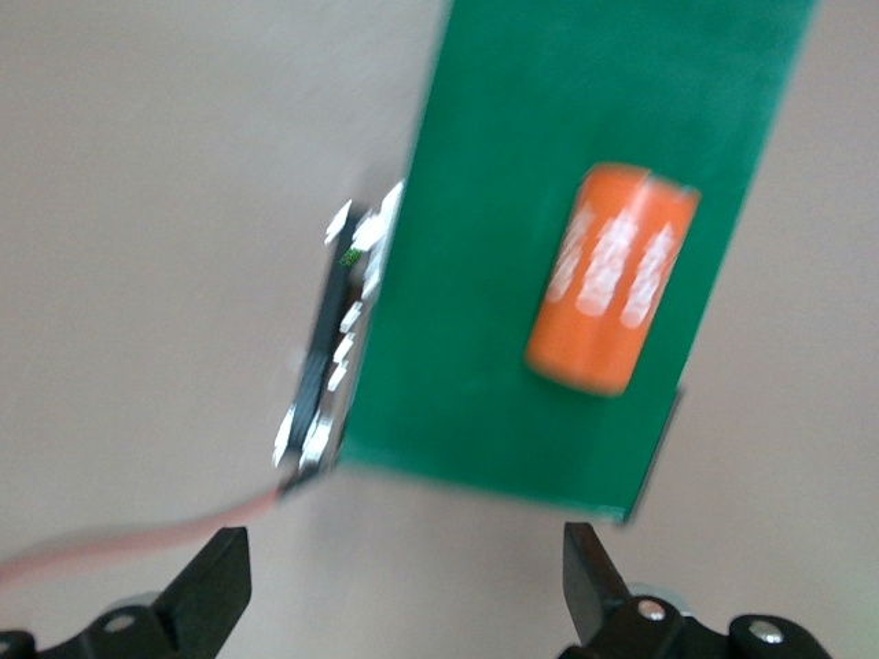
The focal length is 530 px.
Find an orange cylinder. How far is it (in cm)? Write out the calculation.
Location: (629, 220)
Endpoints: (558, 259), (659, 298)
Size in the image = sqrt((659 - 558)**2 + (298 - 259)**2) = 108 px
Actual size ~ 4.6 cm
Depth = focal length * actual size / size in the image = 530 * 4.6 / 108 = 22.6 cm
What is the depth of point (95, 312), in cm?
29.7
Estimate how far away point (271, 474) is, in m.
0.323
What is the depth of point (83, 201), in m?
0.285
